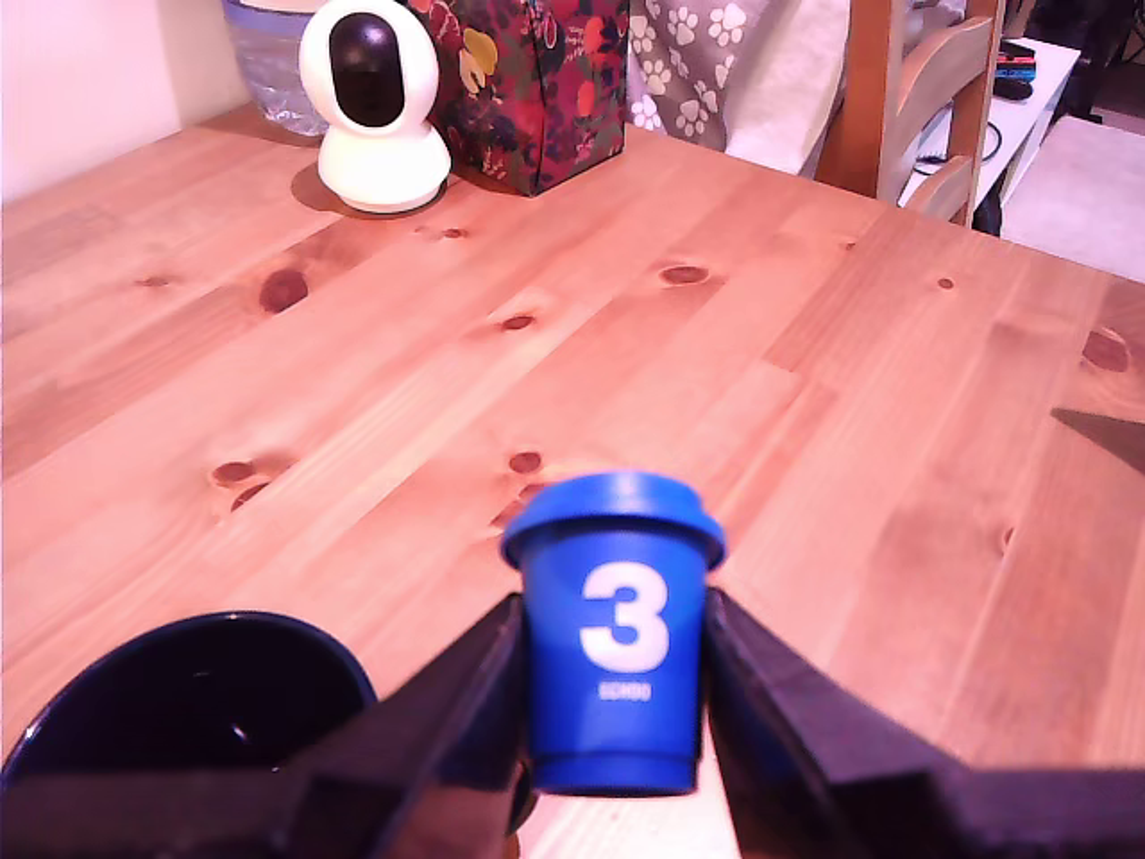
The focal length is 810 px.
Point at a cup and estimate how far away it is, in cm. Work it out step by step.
Location: (614, 550)
Edges: (612, 473), (612, 795)
Span in the image = 795 - 473 = 322 px
Real span: about 4.2 cm
Distance = focal length * real span / span in the image = 810 * 4.2 / 322 = 10.6 cm
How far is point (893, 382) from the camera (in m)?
0.425
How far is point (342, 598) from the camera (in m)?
0.319
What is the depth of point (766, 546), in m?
0.343
